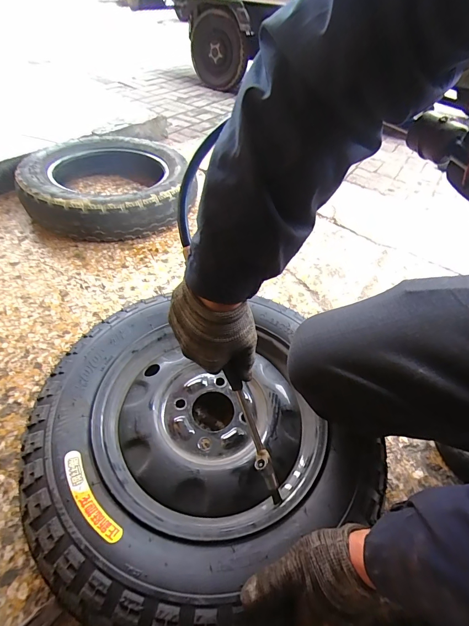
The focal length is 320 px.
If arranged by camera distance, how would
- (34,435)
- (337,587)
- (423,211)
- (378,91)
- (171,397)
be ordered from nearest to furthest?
1. (378,91)
2. (337,587)
3. (34,435)
4. (171,397)
5. (423,211)

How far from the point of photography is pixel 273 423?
45.8 centimetres

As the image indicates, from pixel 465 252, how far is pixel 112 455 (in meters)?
1.768

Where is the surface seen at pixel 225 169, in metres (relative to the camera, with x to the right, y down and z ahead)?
(-0.008, -0.118, 0.265)

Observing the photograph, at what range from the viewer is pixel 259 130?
23.6 cm

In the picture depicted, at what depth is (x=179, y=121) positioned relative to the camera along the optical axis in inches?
85.45

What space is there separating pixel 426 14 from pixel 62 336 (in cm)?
65.7

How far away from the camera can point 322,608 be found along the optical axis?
290 mm

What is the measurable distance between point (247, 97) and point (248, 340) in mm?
221

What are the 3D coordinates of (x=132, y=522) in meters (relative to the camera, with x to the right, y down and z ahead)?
(-0.111, 0.229, 0.350)

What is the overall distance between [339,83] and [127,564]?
1.462 ft

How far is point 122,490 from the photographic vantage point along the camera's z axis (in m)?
0.378

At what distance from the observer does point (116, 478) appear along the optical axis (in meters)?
0.389

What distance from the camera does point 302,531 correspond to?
35.3 cm

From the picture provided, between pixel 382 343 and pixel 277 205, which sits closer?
pixel 277 205

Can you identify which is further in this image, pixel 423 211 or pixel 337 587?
pixel 423 211

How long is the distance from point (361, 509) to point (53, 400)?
410mm

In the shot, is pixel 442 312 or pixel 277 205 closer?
pixel 277 205

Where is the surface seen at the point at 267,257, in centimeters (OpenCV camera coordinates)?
(2.9, -4.9, 28.5)

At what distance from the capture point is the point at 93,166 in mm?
1035

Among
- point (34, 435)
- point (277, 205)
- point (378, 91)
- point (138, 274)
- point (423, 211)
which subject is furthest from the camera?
point (423, 211)

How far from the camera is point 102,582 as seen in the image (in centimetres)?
30.9

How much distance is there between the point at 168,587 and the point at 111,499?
10.7 centimetres
